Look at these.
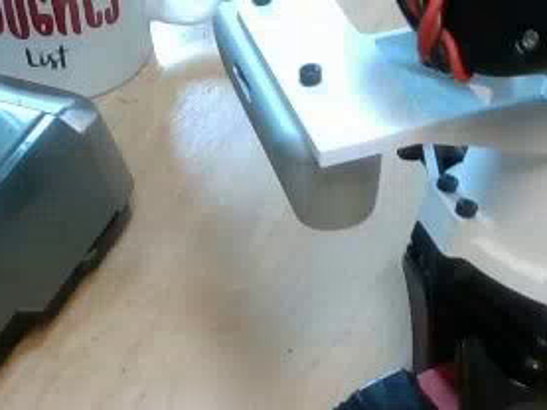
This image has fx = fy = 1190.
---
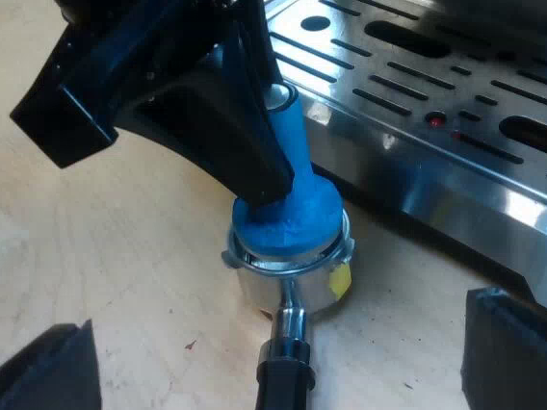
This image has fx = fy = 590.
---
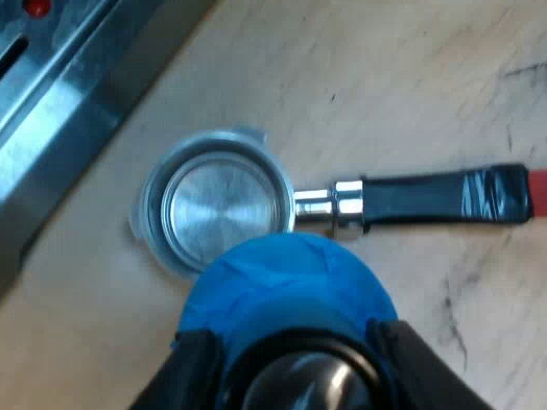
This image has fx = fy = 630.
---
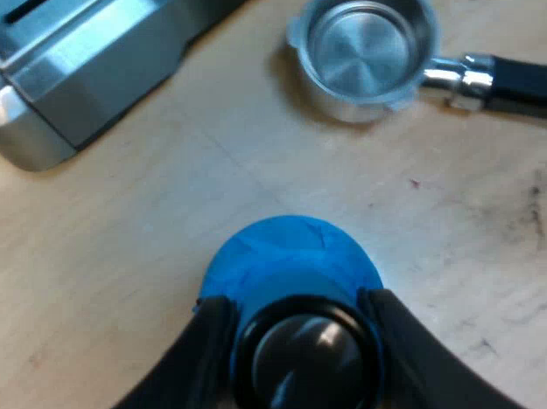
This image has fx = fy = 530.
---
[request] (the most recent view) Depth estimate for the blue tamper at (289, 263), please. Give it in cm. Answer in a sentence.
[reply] Relative to the camera, the blue tamper at (289, 263) sits at a depth of 12.2cm.
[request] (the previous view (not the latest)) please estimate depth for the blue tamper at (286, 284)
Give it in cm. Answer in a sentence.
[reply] The camera sees the blue tamper at (286, 284) at a depth of 13.0cm.
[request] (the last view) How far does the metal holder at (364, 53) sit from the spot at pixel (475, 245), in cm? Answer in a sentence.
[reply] The real-world distance between the spot at pixel (475, 245) and the metal holder at (364, 53) is approximately 10.5cm.
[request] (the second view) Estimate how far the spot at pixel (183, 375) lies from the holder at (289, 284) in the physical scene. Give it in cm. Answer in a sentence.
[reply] The real-world distance between the holder at (289, 284) and the spot at pixel (183, 375) is approximately 6.9cm.
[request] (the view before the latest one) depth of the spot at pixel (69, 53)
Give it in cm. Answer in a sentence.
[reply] The spot at pixel (69, 53) lies at roughly 23.5cm from the camera.
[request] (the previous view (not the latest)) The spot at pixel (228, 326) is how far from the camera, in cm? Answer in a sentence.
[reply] Seen from the camera, the spot at pixel (228, 326) lies at a depth of 11.7cm.
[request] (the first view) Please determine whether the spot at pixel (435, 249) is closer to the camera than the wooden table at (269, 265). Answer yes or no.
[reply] yes
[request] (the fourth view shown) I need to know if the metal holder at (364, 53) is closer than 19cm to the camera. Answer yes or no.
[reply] no
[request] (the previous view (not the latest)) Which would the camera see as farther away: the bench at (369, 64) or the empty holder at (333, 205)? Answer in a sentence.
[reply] Depth comparison of the bench at (369, 64) and the empty holder at (333, 205): the farther is the bench.
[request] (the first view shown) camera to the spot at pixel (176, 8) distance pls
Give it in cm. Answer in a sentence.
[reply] The camera depth at the spot at pixel (176, 8) is 54.3cm.
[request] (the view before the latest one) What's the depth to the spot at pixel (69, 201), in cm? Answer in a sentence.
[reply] Along the camera's viewing axis, the spot at pixel (69, 201) is 27.8cm out.
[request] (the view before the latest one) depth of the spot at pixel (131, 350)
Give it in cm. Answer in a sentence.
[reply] The spot at pixel (131, 350) sits 26.6cm from the camera.
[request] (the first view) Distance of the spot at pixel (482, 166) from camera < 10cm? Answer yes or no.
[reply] no
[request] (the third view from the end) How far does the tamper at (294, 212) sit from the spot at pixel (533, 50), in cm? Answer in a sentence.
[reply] The spot at pixel (533, 50) and the tamper at (294, 212) sit about 18.2cm from each other.
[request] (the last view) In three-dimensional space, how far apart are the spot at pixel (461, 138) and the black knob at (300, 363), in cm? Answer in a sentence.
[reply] The Euclidean distance from the spot at pixel (461, 138) to the black knob at (300, 363) measures 20.9cm.
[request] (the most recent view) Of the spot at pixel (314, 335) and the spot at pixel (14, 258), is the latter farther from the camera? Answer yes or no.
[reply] yes
